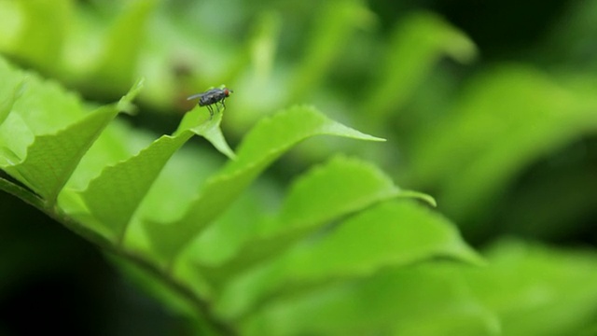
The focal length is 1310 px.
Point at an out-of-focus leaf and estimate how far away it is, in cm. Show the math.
Location: (350, 255)
Opposite edges: (215, 307), (449, 223)
Span in the image = sqrt((449 - 215)**2 + (307 - 223)**2) = 249 px
True span ~ 3.9 cm
Distance = focal length * true span / span in the image = 1310 * 3.9 / 249 = 20.5 cm
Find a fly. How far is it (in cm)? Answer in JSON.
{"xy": [212, 99], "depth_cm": 17.0}
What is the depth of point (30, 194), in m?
0.158
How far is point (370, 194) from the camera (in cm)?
18.1
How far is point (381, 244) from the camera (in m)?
0.202
